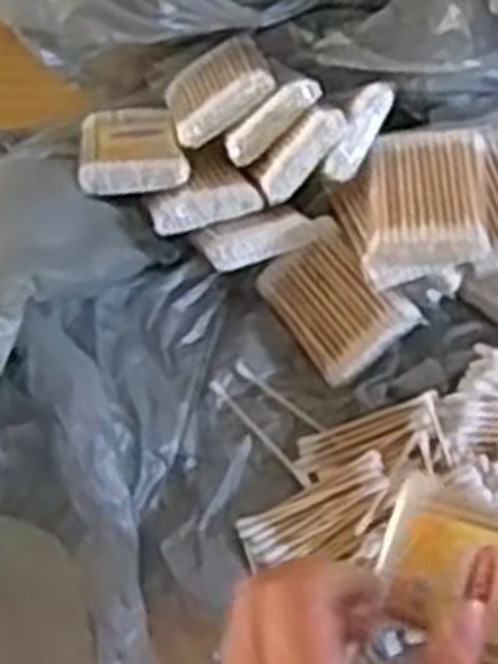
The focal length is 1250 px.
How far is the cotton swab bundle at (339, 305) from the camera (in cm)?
63.8
